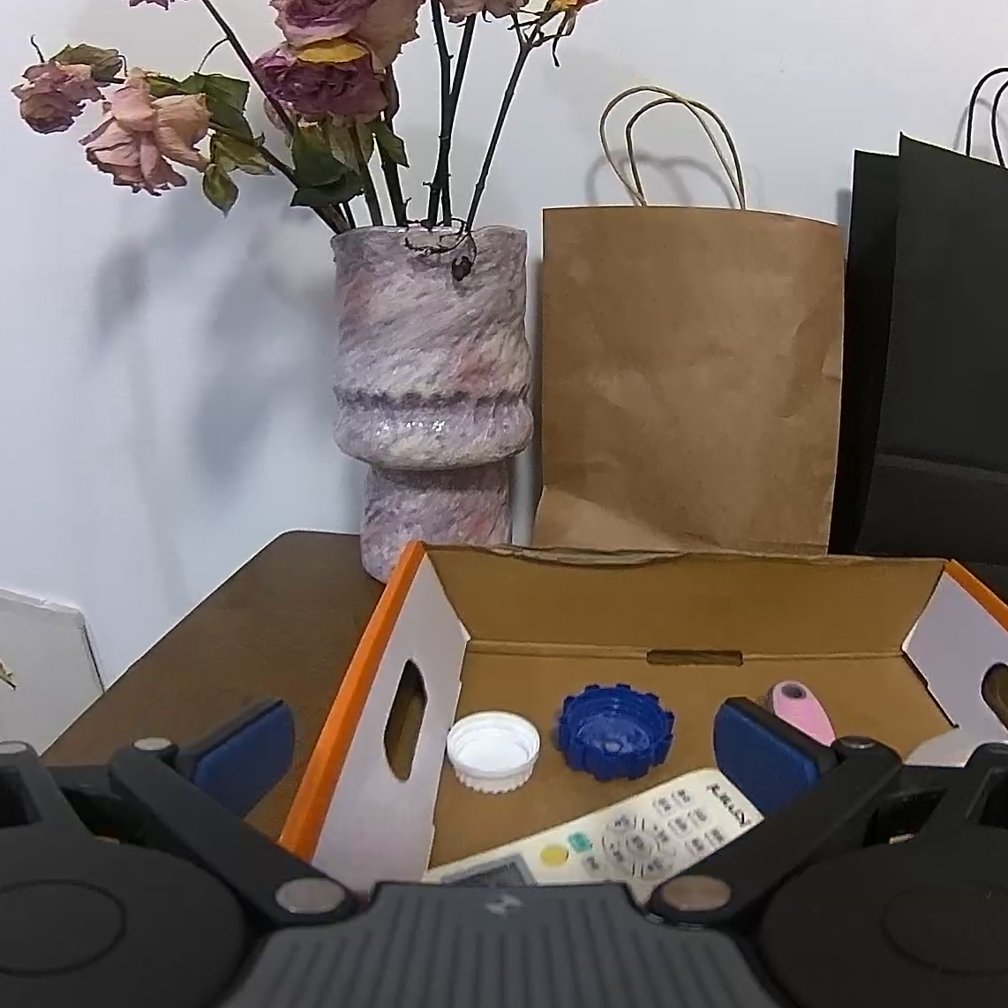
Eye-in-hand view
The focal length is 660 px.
### As seen in the photo, which lies farther from the camera: the brown paper bag @ <693, 328> or the white cap @ <492, 751>?
(1) the brown paper bag
(2) the white cap
(1)

### As seen in the photo, which lies farther from the camera: the marbled vase @ <432, 352> or the blue ridged cap @ <614, 731>?
(1) the marbled vase
(2) the blue ridged cap
(1)

### narrower than 100mm, the white cap @ <492, 751>?
(1) Yes
(2) No
(1)

### Compared to 110mm, is the blue ridged cap @ <614, 731> wider?
(1) No
(2) Yes
(1)

